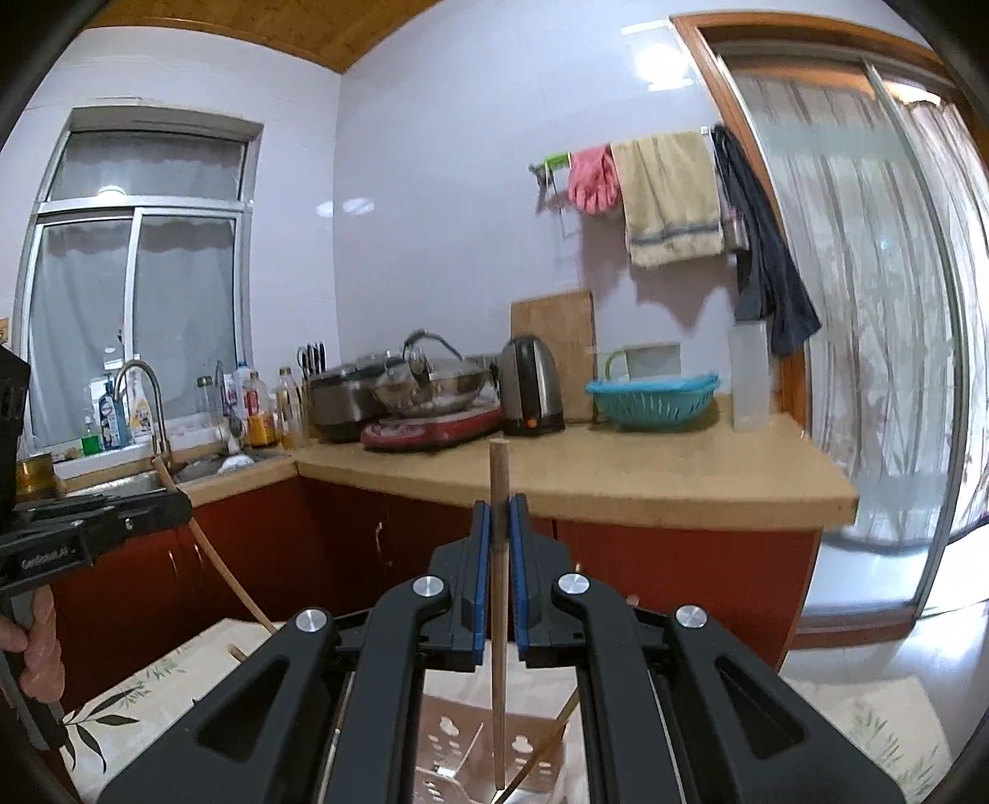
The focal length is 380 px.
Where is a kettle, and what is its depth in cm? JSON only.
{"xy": [526, 367], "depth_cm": 81.5}
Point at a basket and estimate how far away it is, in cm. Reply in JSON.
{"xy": [633, 403], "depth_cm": 72.4}
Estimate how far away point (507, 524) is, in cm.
11.5
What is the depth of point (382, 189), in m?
1.359
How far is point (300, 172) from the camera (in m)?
1.377
